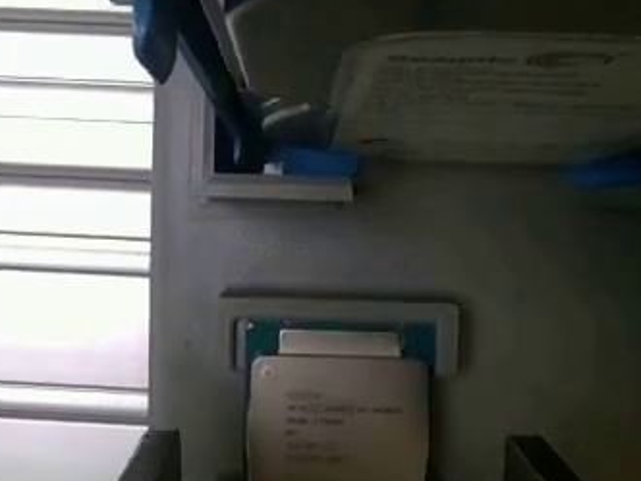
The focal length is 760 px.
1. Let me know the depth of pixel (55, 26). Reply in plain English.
The camera sees pixel (55, 26) at a depth of 19.2 cm.
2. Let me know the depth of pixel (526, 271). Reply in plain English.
The camera sees pixel (526, 271) at a depth of 19.1 cm.
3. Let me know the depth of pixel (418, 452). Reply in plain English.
The camera sees pixel (418, 452) at a depth of 17.9 cm.
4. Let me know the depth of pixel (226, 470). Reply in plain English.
The camera sees pixel (226, 470) at a depth of 18.9 cm.
